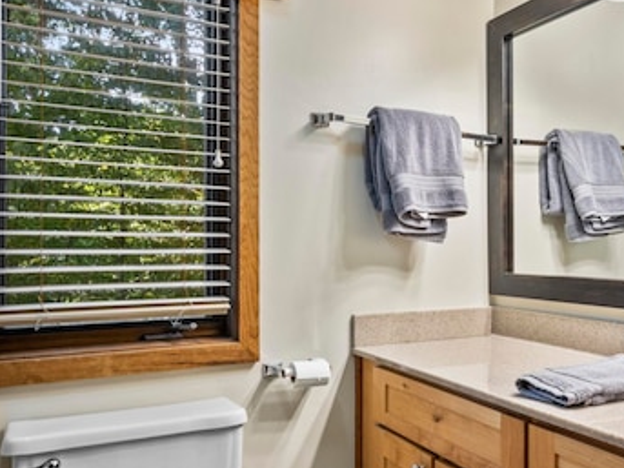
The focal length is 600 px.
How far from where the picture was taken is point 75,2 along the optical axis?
5.28 feet

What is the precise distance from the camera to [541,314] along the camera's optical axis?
1872 mm

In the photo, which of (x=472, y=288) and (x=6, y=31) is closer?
(x=6, y=31)

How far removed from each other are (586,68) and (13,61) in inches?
62.2

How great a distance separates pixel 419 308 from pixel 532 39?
3.20ft

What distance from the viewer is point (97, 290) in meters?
1.59

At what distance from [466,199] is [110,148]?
1.05m

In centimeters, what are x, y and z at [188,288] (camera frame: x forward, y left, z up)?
(173, 34, -15)

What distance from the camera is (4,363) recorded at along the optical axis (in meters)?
1.49

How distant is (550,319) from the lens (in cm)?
183

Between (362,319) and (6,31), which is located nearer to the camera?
(6,31)

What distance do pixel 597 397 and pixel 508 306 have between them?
910 mm

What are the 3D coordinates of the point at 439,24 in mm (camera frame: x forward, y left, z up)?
(2028, -442, 718)

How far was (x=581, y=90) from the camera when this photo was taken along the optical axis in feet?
5.87

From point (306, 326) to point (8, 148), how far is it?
35.8 inches

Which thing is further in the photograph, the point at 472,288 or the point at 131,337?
the point at 472,288

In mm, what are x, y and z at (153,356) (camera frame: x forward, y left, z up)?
(1614, 408, -320)

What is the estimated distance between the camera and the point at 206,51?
5.77 feet

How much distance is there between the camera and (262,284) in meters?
1.76

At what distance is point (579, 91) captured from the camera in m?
1.80

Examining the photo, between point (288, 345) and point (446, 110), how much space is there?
960 mm
